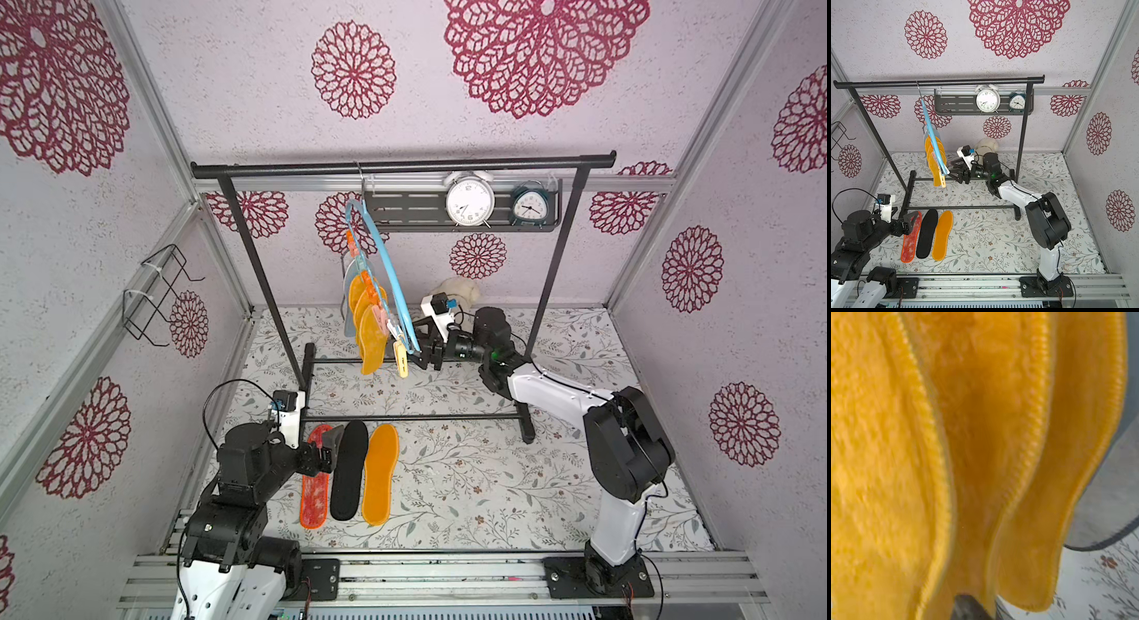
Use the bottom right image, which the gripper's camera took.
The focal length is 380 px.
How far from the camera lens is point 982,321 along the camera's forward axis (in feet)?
0.396

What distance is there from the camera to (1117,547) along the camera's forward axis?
0.506 m

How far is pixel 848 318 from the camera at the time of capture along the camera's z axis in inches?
3.63

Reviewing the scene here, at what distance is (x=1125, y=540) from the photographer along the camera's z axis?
51.5 centimetres

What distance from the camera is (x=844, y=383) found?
10.3 centimetres

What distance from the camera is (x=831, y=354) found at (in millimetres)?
99

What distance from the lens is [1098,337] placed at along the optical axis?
0.471 feet

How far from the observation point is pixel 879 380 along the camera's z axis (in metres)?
0.100

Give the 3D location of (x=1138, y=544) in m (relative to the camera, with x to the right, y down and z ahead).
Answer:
(0.147, 0.072, 0.513)

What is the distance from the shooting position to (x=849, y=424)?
110mm
